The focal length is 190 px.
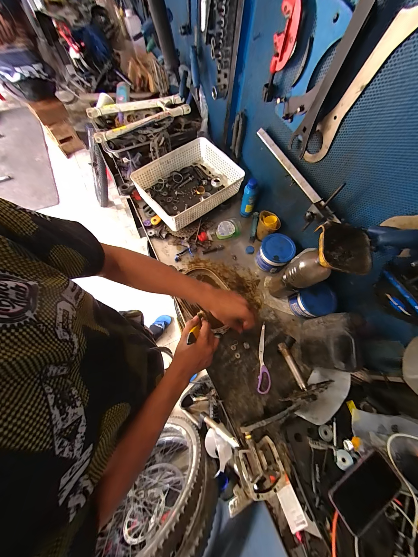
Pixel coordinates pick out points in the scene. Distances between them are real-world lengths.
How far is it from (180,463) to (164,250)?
4.103 ft

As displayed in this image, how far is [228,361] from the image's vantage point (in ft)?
1.775

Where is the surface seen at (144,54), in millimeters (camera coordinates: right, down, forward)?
(-332, -1146, 952)

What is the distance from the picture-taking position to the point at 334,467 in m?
0.420

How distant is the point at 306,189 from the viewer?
0.463 m

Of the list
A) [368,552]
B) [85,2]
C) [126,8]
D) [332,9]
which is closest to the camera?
[332,9]

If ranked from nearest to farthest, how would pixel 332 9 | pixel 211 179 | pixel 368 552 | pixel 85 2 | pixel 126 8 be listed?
1. pixel 332 9
2. pixel 368 552
3. pixel 211 179
4. pixel 126 8
5. pixel 85 2

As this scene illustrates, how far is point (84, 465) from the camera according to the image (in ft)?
0.705

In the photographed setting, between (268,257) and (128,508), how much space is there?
3.879 ft

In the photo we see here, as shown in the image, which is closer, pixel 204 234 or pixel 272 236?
pixel 272 236

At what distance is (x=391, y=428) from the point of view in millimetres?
429

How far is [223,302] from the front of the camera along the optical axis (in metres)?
0.439

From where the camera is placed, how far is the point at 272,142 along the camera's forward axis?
1.647 ft

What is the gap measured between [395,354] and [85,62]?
1.787 metres

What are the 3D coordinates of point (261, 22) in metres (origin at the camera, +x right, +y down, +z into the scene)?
(0.117, -0.568, 0.412)

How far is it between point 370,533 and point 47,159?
304.3 centimetres

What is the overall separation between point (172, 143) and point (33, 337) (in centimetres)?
89.5

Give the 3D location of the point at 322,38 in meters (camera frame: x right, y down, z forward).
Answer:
(0.196, -0.414, 0.322)

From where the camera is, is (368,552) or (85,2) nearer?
(368,552)

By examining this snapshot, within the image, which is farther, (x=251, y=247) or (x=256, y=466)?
(x=251, y=247)

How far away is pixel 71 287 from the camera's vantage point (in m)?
0.268

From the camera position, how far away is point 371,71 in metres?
0.295

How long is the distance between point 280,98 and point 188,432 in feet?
4.477
